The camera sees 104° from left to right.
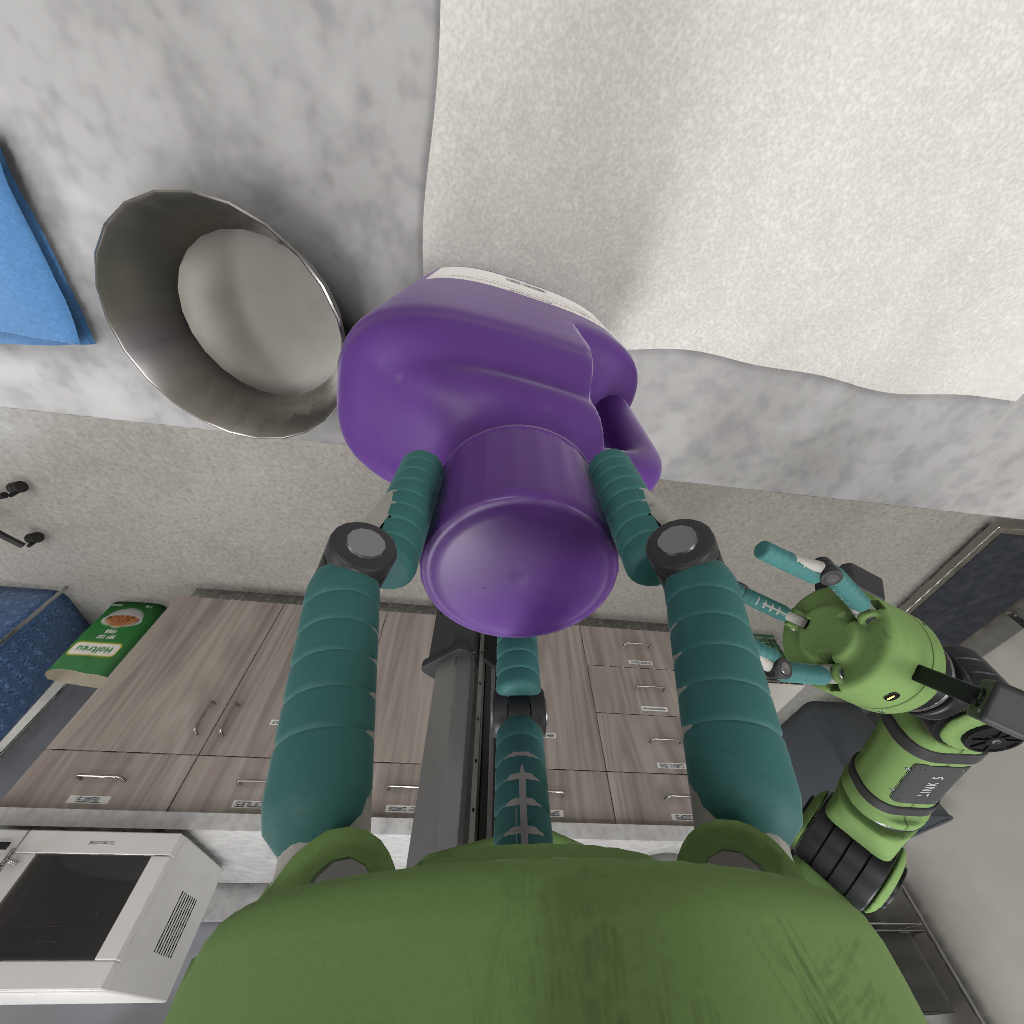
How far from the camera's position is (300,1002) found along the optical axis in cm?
2.8

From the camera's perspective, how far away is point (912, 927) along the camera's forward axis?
90.38 inches

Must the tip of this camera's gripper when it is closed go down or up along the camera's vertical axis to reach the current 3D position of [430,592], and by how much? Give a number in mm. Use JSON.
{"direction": "down", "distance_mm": 18}

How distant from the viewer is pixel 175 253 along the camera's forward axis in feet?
1.043

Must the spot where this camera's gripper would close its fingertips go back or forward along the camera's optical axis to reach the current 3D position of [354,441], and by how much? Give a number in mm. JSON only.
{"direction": "forward", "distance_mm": 44}

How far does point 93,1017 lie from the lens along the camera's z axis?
3.968 ft

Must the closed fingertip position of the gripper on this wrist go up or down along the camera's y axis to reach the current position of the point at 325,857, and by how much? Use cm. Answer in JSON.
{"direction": "down", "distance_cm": 3.4}

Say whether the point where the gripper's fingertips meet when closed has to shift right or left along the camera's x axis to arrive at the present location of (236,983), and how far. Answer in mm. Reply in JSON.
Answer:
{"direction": "left", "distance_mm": 23}

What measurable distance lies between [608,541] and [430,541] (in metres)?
0.047

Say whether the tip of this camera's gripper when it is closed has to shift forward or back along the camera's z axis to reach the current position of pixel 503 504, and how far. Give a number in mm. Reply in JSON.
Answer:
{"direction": "back", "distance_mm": 33}

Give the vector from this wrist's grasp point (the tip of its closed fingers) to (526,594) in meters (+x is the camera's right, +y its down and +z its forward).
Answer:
(0.003, 0.018, -0.014)

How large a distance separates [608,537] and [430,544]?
4.7 cm

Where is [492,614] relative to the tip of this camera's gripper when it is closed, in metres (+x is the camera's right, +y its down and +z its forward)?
(-0.007, 0.026, -0.009)

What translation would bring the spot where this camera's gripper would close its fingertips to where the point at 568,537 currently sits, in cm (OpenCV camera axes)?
(1.3, 0.1, -2.6)

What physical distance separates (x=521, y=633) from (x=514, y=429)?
2.55 inches

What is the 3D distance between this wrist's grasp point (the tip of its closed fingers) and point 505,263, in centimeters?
29.2

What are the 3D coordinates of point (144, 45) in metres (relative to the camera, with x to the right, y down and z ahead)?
(-0.240, -0.304, 0.258)

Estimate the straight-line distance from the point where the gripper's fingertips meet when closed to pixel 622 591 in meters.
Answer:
1.889

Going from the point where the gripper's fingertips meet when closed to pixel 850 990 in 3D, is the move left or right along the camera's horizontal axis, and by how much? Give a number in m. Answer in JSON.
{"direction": "right", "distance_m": 0.024}

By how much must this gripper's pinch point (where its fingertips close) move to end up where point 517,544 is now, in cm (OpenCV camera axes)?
(0.0, 0.3, -2.5)
